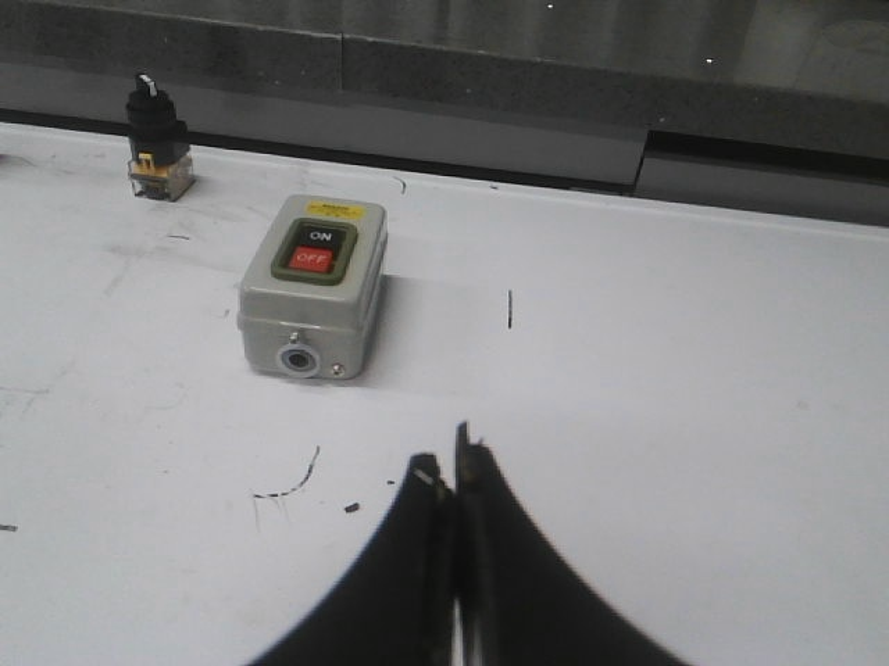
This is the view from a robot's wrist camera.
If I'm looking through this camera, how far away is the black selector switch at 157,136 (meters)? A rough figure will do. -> 0.44
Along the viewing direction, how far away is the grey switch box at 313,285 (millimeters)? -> 314
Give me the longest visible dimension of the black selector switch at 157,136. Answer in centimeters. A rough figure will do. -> 7
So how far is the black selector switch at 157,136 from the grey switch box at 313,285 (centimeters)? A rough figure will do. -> 20
